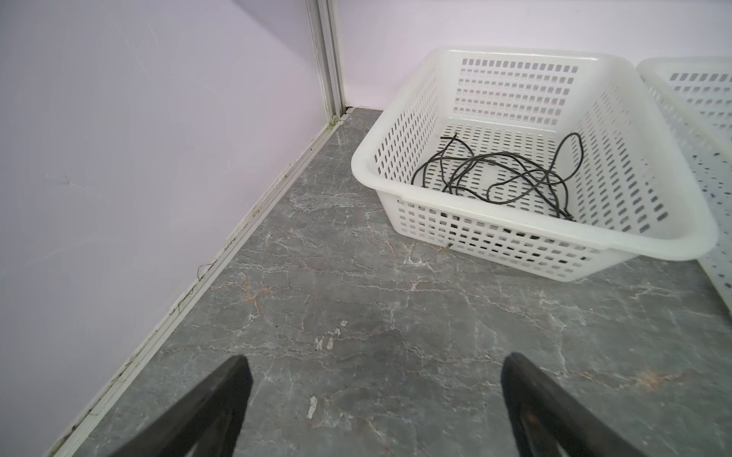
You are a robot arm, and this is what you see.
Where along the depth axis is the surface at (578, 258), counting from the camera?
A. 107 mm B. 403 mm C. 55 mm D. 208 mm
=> D.
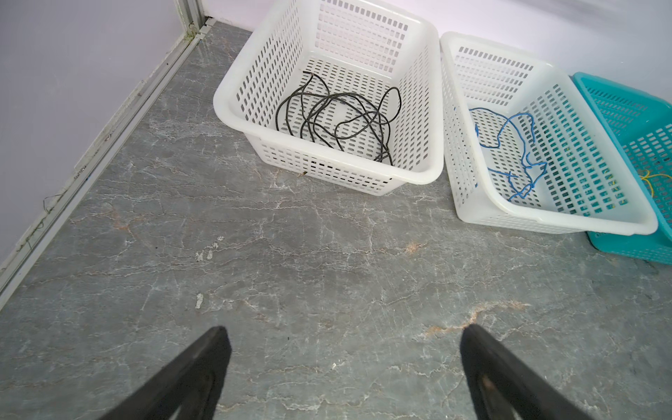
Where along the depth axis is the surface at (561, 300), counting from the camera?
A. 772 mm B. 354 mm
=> B.
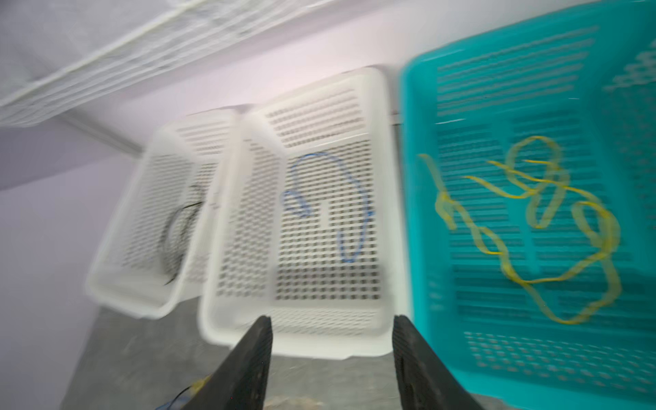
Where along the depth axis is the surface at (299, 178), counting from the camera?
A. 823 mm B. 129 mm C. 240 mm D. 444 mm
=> D.
